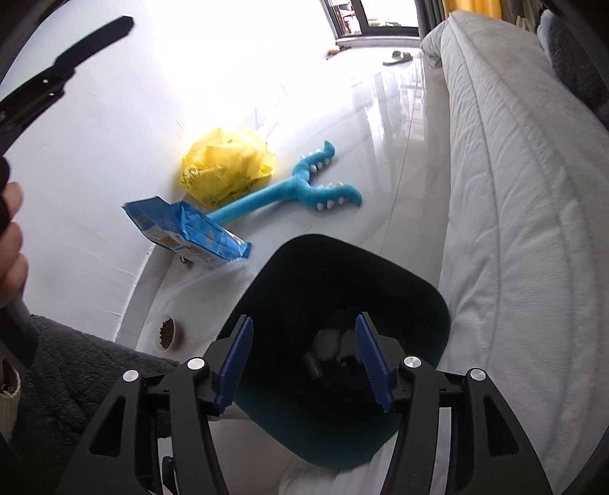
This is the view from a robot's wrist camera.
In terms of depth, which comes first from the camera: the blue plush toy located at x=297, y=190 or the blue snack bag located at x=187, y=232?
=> The blue snack bag
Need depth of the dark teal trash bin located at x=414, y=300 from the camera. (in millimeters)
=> About 209 mm
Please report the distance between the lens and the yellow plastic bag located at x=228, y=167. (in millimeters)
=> About 692 mm
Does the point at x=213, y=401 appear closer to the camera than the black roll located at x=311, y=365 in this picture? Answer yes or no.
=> Yes
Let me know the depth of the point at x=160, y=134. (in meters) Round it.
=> About 0.61 m
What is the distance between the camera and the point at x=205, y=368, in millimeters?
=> About 73 mm
